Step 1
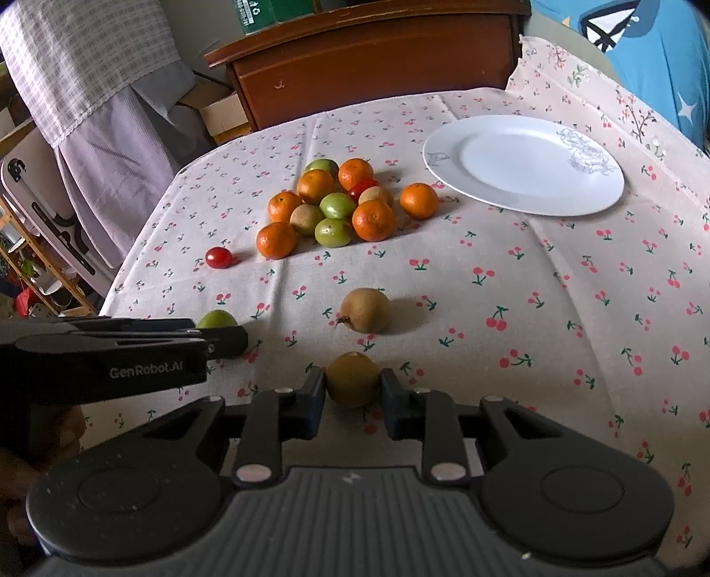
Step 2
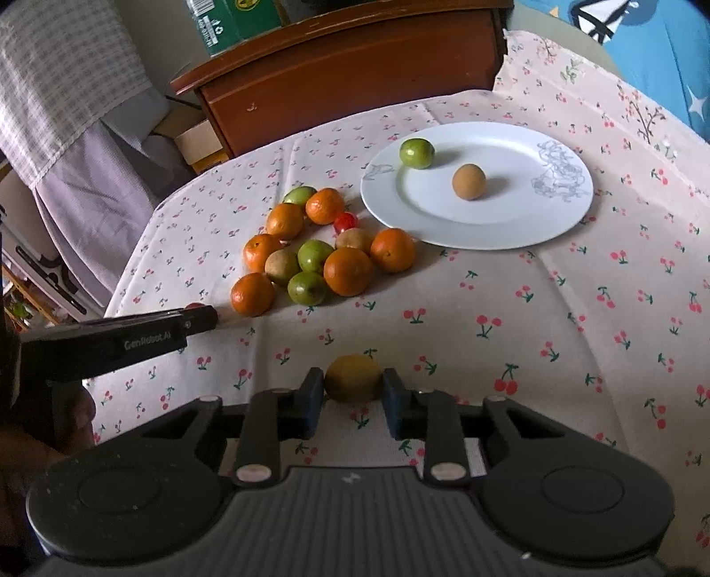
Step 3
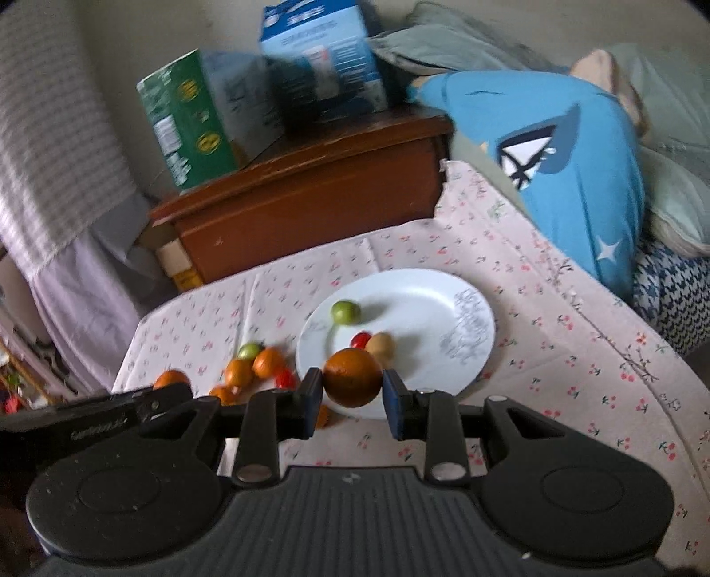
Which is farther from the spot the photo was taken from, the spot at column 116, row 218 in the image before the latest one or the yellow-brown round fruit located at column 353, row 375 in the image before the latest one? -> spot at column 116, row 218 in the image before the latest one
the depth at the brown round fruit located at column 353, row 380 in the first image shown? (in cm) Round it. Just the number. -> 13
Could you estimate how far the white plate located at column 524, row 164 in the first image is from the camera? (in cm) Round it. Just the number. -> 27
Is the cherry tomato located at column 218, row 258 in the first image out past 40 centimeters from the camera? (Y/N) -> N.
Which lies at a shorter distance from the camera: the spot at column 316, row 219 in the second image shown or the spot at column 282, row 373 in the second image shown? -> spot at column 282, row 373 in the second image shown
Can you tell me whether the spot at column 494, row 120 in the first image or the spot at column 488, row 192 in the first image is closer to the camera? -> spot at column 488, row 192 in the first image
